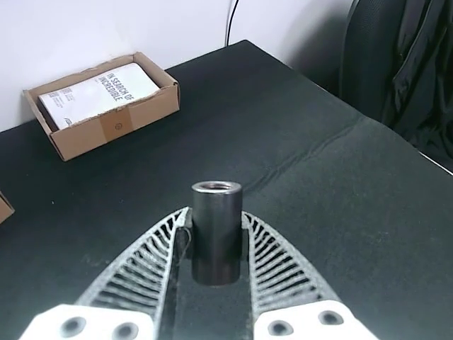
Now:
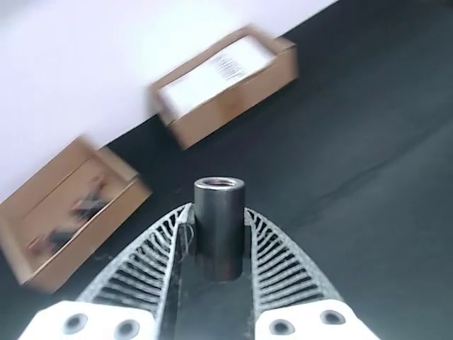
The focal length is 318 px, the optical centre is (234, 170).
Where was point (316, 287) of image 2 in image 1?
on the gripper
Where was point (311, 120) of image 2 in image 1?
[190, 147]
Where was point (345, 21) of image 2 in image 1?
[224, 67]
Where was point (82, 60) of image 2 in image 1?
out of view
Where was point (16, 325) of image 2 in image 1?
out of view
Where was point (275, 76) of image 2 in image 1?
[162, 105]
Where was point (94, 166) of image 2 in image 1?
out of view
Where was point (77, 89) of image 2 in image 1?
out of view
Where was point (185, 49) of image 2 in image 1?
[73, 63]
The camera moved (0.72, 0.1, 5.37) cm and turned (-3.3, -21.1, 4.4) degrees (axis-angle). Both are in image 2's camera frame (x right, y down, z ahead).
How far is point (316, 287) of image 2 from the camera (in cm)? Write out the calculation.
Match in image 1: it moves with the camera, so can't triangulate
Estimated depth ≈ 8.8 cm
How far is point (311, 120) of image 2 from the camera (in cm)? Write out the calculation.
Match in image 1: (190, 147)
Lens distortion: small
Corrected for the turn = (190, 147) rotated by (3.3, 21.1, -4.4) degrees = (306, 127)
Shift in y = 127 - 120 = 7 px, too small to triangulate
Estimated depth ≈ 41.1 cm
